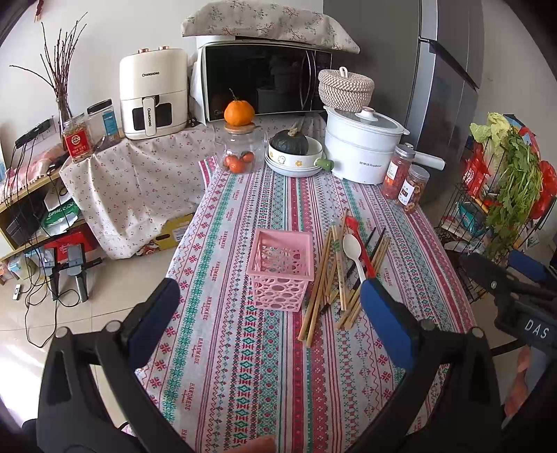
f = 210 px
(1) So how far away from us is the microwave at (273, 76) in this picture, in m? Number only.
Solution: 0.570
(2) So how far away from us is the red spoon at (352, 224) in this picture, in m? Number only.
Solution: 0.440
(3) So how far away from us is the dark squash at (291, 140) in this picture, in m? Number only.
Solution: 0.524
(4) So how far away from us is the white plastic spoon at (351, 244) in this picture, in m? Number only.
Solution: 0.385
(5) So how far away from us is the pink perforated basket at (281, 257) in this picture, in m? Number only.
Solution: 0.314
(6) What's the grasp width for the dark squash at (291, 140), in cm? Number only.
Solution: 9.2
